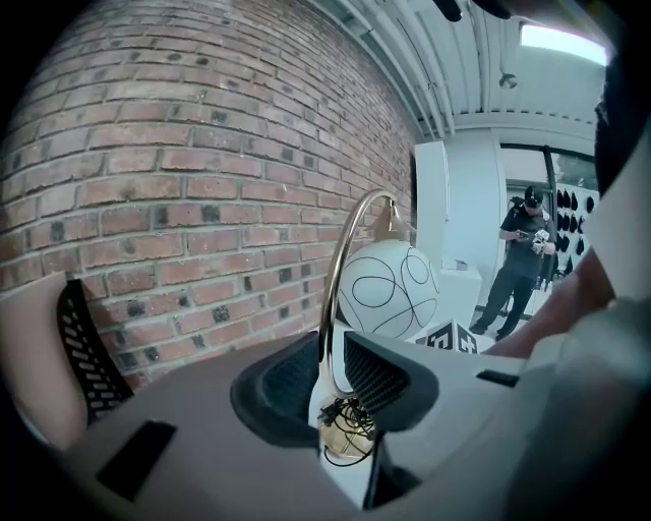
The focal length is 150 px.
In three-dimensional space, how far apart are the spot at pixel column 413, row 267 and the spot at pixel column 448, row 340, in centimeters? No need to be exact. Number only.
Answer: 14
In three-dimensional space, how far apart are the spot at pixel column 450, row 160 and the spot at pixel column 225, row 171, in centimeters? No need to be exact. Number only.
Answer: 270
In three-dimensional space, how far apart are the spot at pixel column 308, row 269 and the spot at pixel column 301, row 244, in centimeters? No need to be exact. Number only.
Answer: 9
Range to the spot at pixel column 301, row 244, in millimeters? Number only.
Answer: 470
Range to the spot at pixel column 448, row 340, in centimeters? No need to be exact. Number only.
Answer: 17
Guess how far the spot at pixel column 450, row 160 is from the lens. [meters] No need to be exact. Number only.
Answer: 1.63
